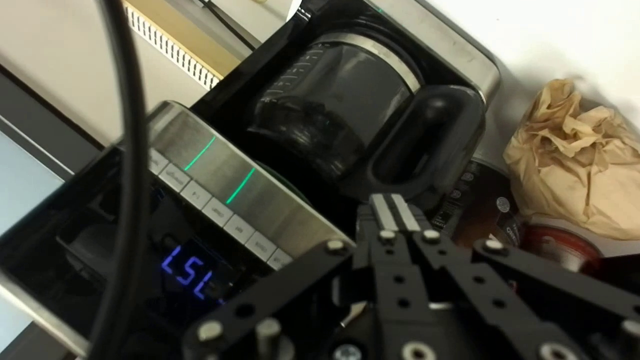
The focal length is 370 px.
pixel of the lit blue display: 187,270
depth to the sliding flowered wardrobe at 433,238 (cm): Not in frame.
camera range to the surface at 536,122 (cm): 31.1
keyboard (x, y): No keyboard in view.
